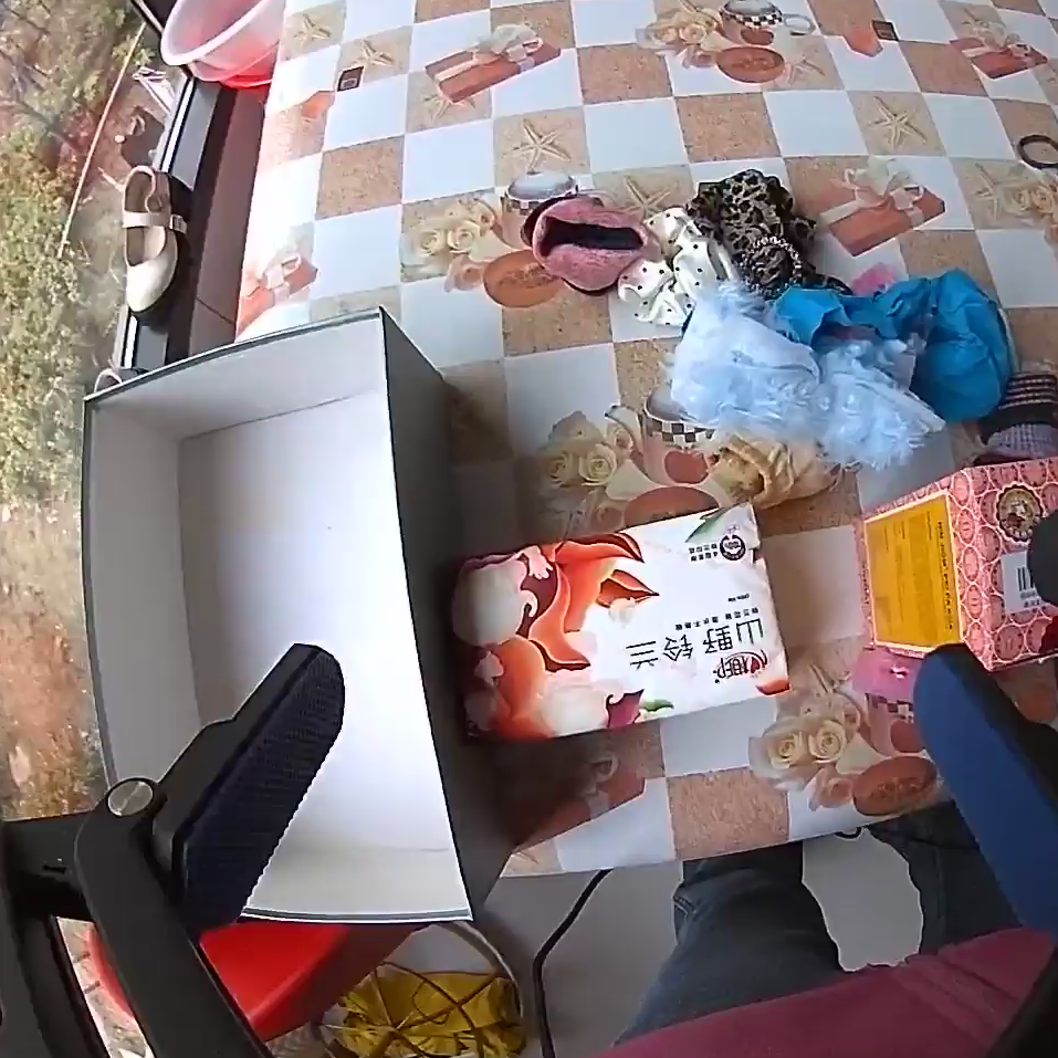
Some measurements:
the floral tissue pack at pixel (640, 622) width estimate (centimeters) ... 8.9
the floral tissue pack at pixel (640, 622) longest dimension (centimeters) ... 14.7
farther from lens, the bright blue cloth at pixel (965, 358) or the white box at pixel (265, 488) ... white box
